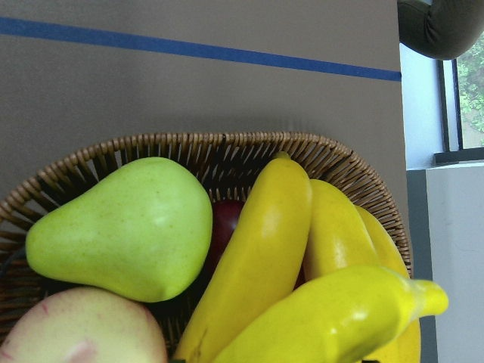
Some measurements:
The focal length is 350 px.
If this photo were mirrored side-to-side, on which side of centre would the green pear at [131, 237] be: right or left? Right.
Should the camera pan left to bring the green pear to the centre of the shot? Yes.
